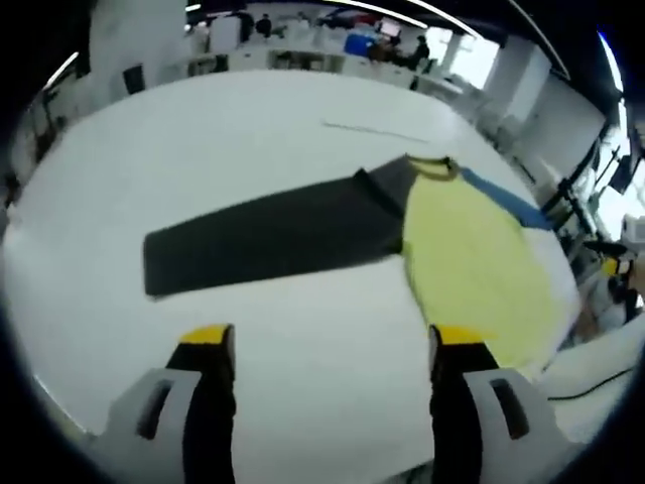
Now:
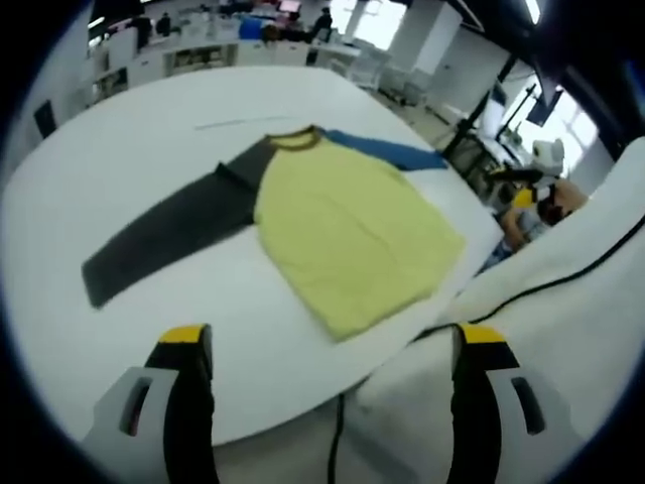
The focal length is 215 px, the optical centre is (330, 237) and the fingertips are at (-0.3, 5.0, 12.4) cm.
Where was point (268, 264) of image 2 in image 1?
[413, 307]
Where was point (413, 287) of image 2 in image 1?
[520, 354]
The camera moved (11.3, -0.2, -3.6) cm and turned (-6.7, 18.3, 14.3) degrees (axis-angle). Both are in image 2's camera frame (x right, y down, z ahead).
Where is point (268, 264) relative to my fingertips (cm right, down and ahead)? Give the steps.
In image 1: (413, 307)
Lens distortion: too large to triangulate
Depth by eye ≈ 27.1 cm
Right of the camera ≈ -8.1 cm
Down from the camera ≈ 3.6 cm
Offset = (right, down, depth) - fingertips = (-8.1, 3.6, 27.1) - (-0.3, 5.0, 12.4) = (-7.8, -1.4, 14.7) cm
Between the fingers? no
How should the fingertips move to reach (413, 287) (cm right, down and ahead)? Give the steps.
In image 1: (520, 354)
Lens distortion: too large to triangulate
Depth by eye ≈ 31.7 cm
Right of the camera ≈ 13.2 cm
Down from the camera ≈ 8.1 cm
Offset = (right, down, depth) - fingertips = (13.2, 8.1, 31.7) - (-0.3, 5.0, 12.4) = (13.5, 3.1, 19.3) cm
Between the fingers? no
